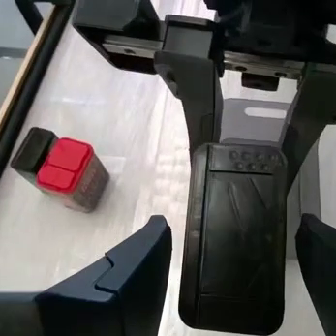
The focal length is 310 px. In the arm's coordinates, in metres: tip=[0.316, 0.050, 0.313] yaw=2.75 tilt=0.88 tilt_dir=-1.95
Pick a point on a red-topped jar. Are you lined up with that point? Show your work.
Red-topped jar: at (66, 174)
Spot straight below the gripper: (233, 232)
Error right in the image ≈ -0.172 m
Error up in the image ≈ 0.143 m
Image right, in the arm's axes = (cos(yaw), sin(yaw)) = (cos(2.75), sin(2.75)) = (-0.924, 0.382)
Image up, in the arm's axes = (-sin(yaw), cos(yaw)) = (-0.382, -0.924)
Move = error right · image right + error up · image up = -0.172 · (-0.924, 0.382) + 0.143 · (-0.382, -0.924) = (0.104, -0.198) m
Goal = tip + move = (0.316, 0.050) + (0.104, -0.198) = (0.420, -0.148) m
Distance to move = √(0.104² + (-0.198)²) = 0.224 m
Lined up (within 0.02 m)? 0.224 ≥ 0.02, so no
